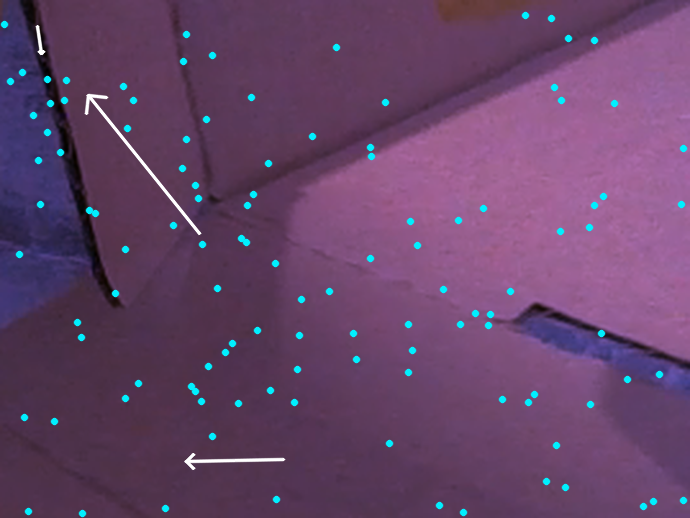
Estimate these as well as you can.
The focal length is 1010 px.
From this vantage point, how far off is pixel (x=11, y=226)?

26.4 cm.

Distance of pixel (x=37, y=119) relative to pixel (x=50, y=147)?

0.8 cm.

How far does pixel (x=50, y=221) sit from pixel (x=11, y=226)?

1.1 cm.

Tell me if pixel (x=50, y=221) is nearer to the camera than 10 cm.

Nope.

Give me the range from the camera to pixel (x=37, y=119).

27.0 cm.

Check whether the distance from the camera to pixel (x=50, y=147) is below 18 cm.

Nope.

